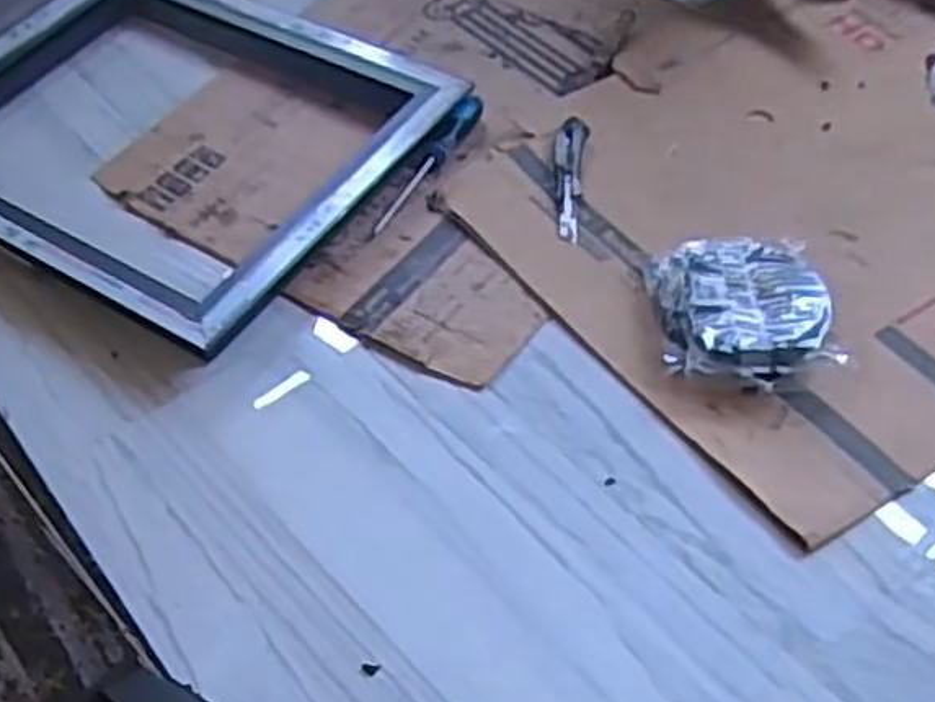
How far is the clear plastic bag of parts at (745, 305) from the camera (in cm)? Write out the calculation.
Edges: (652, 308), (834, 308)
Actual size parallel to the image plane ≈ 18.8 cm
Size in pixels = 834 - 652 = 182 px
Focal length ≈ 1050 px
Distance from the camera = focal length * actual size / size in pixels = 1050 * 18.8 / 182 = 108.5 cm
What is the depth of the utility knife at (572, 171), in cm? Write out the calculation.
Edges: (574, 116), (561, 239)
Actual size parallel to the image plane ≈ 14.4 cm
Size in pixels = sqrt((574 - 561)^2 + (239 - 116)^2) = 124 px
Distance from the camera = focal length * actual size / size in pixels = 1050 * 14.4 / 124 = 121.9 cm
